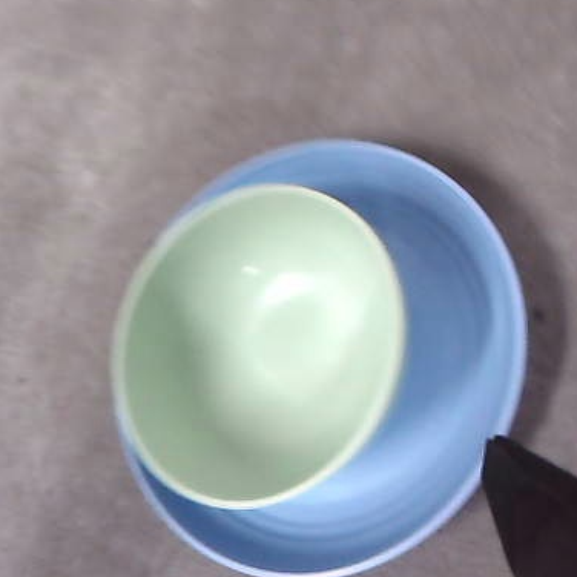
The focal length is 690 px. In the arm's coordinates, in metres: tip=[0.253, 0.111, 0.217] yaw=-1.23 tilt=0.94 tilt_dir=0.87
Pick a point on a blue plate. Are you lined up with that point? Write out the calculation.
Blue plate: pixel (405, 484)
Where the gripper would land if it went straight down: (507, 531)
Gap right in the picture ≈ -0.039 m
Gap up in the picture ≈ 0.020 m
Picture right, in the arm's axes = (cos(yaw), sin(yaw)) = (cos(-1.23), sin(-1.23)) = (0.334, -0.942)
Picture up, in the arm's axes = (-sin(yaw), cos(yaw)) = (0.942, 0.334)
Move = gap right × picture right + gap up × picture up = -0.039 × (0.334, -0.942) + 0.020 × (0.942, 0.334) = (0.006, 0.043) m
Target = tip + move = (0.253, 0.111) + (0.006, 0.043) = (0.259, 0.154) m
Distance to move = √(0.006² + 0.043²) = 0.043 m
Lined up (within 0.02 m)? 0.043 ≥ 0.02, so no
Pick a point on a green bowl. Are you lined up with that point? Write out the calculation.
Green bowl: pixel (258, 356)
Where the gripper would land if it went straight down: (507, 531)
Gap right in the picture ≈ -0.106 m
Gap up in the picture ≈ 0.085 m
Picture right, in the arm's axes = (cos(yaw), sin(yaw)) = (cos(-1.23), sin(-1.23)) = (0.334, -0.942)
Picture up, in the arm's axes = (-sin(yaw), cos(yaw)) = (0.942, 0.334)
Move = gap right × picture right + gap up × picture up = -0.106 × (0.334, -0.942) + 0.085 × (0.942, 0.334) = (0.045, 0.128) m
Target = tip + move = (0.253, 0.111) + (0.045, 0.128) = (0.298, 0.239) m
Distance to move = √(0.045² + 0.128²) = 0.136 m
Lined up (within 0.02 m)? 0.136 ≥ 0.02, so no
